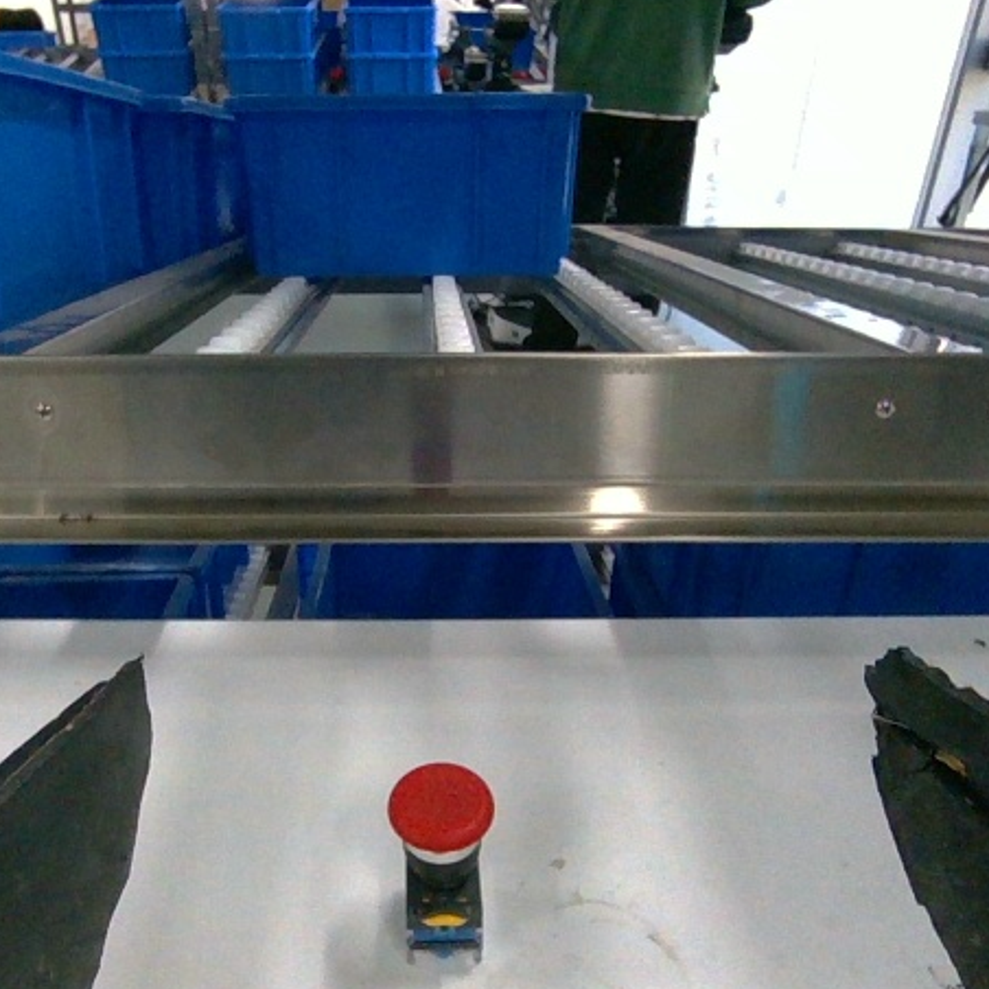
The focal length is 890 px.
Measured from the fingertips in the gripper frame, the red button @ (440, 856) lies 0.1 in left, 7.5 in down and 5.1 in forward.
